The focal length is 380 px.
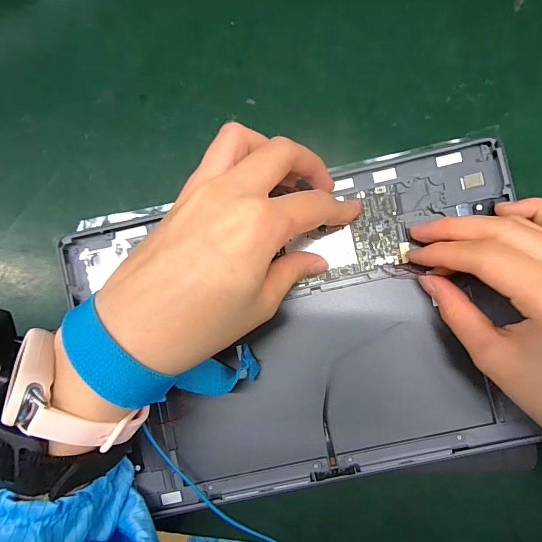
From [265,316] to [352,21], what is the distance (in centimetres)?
20.7

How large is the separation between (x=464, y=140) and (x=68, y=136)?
9.81 inches

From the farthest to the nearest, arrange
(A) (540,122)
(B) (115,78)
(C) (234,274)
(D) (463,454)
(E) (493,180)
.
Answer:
(B) (115,78) > (A) (540,122) > (E) (493,180) > (D) (463,454) > (C) (234,274)

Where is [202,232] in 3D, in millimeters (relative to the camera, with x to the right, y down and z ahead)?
(-26, -14, 151)

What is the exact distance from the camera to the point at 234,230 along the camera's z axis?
0.491ft

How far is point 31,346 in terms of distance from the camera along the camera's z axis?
165 millimetres

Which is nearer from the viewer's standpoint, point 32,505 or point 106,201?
point 32,505

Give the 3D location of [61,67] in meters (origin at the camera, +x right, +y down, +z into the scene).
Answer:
(-0.139, -0.134, 0.283)

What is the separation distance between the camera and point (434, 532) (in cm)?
20.6

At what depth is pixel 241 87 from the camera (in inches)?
10.35

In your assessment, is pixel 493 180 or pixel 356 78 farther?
pixel 356 78

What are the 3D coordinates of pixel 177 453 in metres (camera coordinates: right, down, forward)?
(-0.053, 0.106, 0.211)

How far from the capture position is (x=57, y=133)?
27.5 centimetres

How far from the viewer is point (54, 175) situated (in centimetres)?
27.2

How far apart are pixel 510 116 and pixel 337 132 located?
0.352 feet

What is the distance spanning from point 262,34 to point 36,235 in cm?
20.0

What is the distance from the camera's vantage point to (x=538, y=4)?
0.244 metres

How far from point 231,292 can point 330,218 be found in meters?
0.063

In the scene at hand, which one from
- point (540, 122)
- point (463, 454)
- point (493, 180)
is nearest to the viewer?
point (463, 454)

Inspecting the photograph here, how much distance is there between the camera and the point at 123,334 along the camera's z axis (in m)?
0.146

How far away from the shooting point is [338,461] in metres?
0.199

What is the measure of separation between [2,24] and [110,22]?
0.249 feet
